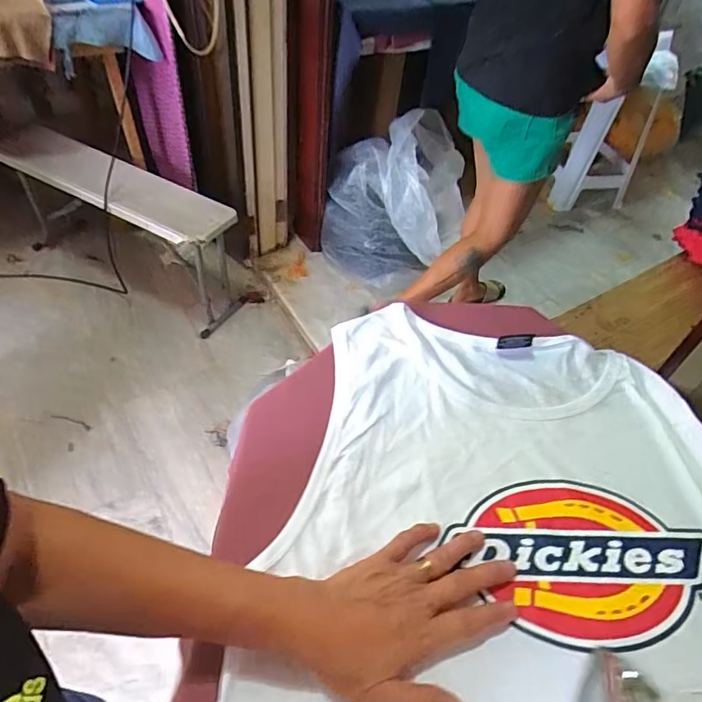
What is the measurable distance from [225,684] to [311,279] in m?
1.503

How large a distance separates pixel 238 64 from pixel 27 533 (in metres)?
1.207

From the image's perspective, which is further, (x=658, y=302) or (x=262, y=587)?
(x=658, y=302)

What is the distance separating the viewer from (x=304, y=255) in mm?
1818

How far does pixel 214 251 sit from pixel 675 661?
171.4 cm

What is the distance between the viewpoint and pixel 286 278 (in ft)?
5.843

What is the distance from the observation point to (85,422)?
138.6cm

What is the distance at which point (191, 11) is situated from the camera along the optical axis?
4.001ft

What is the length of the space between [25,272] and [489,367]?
5.739ft

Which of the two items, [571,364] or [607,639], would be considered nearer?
[607,639]

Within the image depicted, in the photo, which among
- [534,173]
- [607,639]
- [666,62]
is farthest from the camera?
[666,62]

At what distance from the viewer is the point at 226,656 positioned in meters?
0.349

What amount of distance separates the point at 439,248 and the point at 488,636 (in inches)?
55.49

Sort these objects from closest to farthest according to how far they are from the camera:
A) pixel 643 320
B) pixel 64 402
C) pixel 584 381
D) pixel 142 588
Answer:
pixel 142 588 → pixel 584 381 → pixel 643 320 → pixel 64 402

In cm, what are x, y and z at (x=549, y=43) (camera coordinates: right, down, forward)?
(44.0, -68.3, 111.2)

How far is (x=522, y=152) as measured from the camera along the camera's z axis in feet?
4.010

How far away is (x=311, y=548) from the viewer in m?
0.417

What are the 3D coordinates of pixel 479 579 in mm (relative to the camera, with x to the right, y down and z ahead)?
(103, 183, 402)

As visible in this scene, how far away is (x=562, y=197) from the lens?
2.303 meters

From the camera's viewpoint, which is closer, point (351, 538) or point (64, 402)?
point (351, 538)

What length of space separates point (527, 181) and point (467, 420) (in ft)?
3.215

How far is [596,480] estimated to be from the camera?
46.3cm

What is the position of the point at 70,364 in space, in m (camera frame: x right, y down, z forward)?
(-0.829, 0.040, 1.481)
